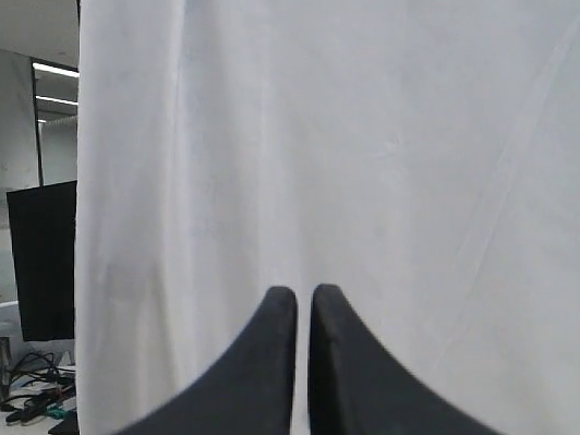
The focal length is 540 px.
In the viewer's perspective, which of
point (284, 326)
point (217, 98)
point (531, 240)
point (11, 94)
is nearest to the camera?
point (284, 326)

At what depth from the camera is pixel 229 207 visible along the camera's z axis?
822mm

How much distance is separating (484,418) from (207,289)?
1.438 ft

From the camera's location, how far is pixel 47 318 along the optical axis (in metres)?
1.253

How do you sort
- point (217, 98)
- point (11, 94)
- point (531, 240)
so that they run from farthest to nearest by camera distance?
point (11, 94), point (217, 98), point (531, 240)

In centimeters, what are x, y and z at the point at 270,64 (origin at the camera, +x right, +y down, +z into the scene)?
(-2.8, -22.4, 78.0)

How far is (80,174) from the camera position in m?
0.914

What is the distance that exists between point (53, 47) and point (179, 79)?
12.637 feet

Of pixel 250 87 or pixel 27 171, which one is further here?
pixel 27 171

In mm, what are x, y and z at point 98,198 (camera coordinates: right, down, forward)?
(-321, -31, 905)

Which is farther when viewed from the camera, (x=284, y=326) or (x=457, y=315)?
(x=457, y=315)

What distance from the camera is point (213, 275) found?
0.850m

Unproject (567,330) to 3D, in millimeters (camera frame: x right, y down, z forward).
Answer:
(351, 143, 693)

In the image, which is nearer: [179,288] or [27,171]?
[179,288]

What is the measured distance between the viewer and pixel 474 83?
69.8 centimetres

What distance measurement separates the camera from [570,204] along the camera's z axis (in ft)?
2.222

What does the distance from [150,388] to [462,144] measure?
62.8 centimetres

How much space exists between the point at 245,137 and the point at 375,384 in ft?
2.421

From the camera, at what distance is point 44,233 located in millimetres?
1218

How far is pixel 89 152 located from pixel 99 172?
0.128 feet

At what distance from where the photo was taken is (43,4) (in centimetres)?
349.3

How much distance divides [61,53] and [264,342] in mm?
4728

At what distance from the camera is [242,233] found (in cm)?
81.7
